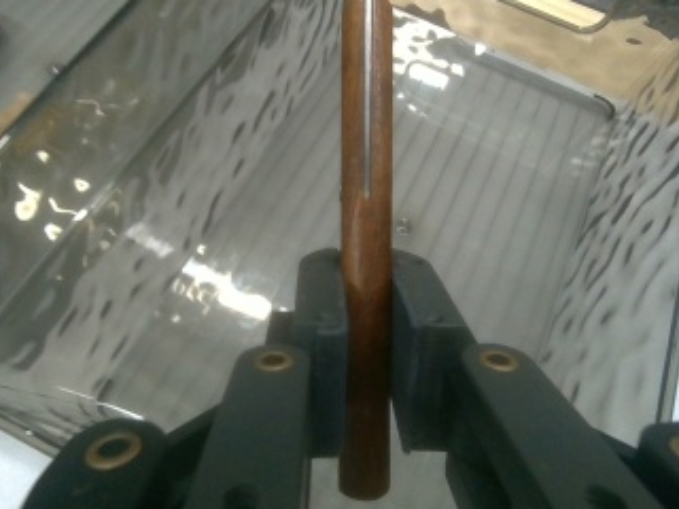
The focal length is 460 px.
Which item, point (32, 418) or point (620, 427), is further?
point (620, 427)

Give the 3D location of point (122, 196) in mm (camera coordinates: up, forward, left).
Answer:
(16, 126, 61)

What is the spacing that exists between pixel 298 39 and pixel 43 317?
0.14 meters

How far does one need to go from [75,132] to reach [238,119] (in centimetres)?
5.6

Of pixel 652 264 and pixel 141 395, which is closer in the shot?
pixel 652 264

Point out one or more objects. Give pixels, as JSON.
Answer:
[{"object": "brown wooden stick", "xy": [366, 160]}]

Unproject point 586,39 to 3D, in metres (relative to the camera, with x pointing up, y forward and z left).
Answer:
(0.107, 0.234, -0.123)

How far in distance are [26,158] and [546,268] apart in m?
0.21

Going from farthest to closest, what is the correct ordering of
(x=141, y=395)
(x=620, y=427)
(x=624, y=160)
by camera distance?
(x=624, y=160) > (x=141, y=395) > (x=620, y=427)

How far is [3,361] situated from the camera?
10.5 cm

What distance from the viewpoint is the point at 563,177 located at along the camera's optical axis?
0.768 ft

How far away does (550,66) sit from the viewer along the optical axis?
0.834 feet

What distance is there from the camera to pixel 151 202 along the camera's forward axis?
141 millimetres

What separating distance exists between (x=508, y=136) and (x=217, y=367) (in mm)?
182

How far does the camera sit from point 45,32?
23.1cm

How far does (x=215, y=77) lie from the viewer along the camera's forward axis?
14.4 centimetres

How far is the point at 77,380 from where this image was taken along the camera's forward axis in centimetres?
14.7

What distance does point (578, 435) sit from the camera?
0.185ft
